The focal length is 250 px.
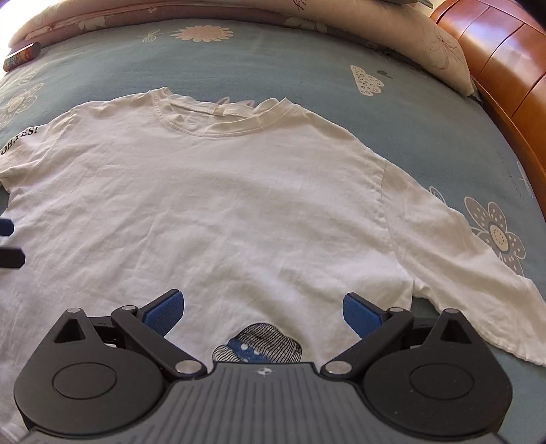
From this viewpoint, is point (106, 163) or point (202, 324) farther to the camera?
point (106, 163)

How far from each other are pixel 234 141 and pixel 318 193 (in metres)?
0.107

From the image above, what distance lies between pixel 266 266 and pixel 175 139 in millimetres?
177

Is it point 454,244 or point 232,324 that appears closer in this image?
point 232,324

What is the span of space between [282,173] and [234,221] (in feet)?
0.240

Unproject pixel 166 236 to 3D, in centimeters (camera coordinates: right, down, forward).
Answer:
(-8.2, 0.2, 20.3)

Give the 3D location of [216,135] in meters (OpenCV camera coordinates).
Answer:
(-0.053, -0.110, 0.265)

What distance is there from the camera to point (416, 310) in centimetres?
19.2

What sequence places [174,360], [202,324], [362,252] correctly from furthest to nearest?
[362,252] > [202,324] > [174,360]

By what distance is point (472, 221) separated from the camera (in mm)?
266

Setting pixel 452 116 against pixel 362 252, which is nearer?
pixel 362 252

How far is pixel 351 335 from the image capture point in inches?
7.01

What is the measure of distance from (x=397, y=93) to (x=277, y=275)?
1.476ft

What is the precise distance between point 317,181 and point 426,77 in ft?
2.111

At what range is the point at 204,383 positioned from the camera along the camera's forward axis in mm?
51

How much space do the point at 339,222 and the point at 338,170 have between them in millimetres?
67

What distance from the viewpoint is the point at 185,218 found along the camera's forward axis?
0.213 m

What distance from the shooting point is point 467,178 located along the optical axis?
0.308 metres

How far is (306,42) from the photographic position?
47.8 centimetres

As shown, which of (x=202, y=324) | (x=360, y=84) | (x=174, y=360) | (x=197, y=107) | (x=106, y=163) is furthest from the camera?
(x=360, y=84)

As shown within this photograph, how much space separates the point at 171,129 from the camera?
0.877 ft

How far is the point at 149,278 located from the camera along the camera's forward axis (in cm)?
18.4

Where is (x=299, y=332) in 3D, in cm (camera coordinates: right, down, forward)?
(2.6, 7.2, 17.7)
